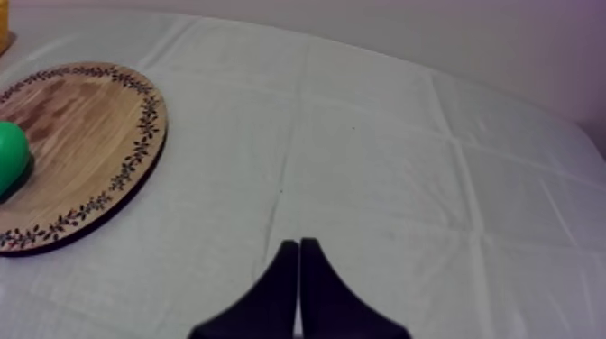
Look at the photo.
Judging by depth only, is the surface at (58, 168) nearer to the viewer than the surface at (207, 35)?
Yep
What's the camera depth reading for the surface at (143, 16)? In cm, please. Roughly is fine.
Approx. 55 cm
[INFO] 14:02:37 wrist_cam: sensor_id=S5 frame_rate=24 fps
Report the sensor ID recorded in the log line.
S5
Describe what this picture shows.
A round wooden board with a dark leafy border and a smooth green object on it sits at the left of a table covered with a creased white cloth, with a dark gripper at the bottom and part of a yellow object at the top left corner.
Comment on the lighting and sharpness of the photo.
The lighting is rather dim with a slight purple tint towards the right, and the picture is a little soft.
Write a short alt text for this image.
A gripper over a mostly empty, cloth-covered table with a decorated round board at the left.
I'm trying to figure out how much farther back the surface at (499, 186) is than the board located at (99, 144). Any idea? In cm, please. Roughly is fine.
Approx. 11 cm
